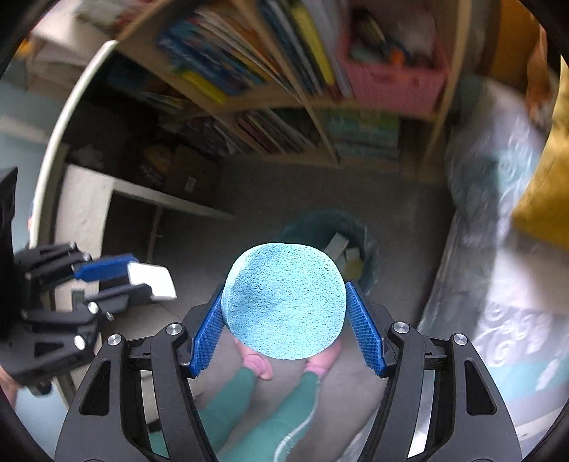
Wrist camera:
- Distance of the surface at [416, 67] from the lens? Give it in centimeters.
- 25.5 centimeters
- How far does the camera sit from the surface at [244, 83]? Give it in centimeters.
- 45.6 centimeters
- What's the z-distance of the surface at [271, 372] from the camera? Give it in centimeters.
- 73.7 centimeters
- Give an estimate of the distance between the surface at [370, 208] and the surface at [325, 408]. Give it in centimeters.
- 79.6 centimeters
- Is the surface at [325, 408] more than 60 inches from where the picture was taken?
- no
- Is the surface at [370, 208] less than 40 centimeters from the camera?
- no
